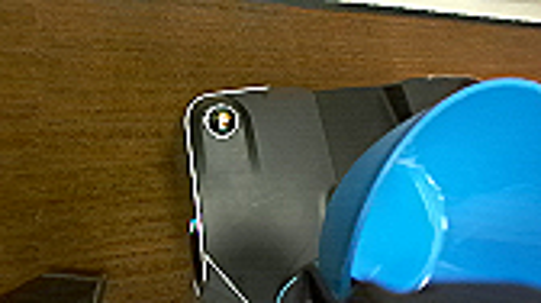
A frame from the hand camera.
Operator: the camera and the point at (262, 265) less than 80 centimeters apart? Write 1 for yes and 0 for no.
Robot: 1
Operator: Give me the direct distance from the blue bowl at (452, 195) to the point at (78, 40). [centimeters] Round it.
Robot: 84 centimeters
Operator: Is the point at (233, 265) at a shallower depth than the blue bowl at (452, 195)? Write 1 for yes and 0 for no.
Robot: 0
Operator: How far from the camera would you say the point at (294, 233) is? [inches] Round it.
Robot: 18 inches
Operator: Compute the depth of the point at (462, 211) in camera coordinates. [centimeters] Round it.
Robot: 18 centimeters
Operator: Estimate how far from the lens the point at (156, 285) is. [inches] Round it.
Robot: 21 inches
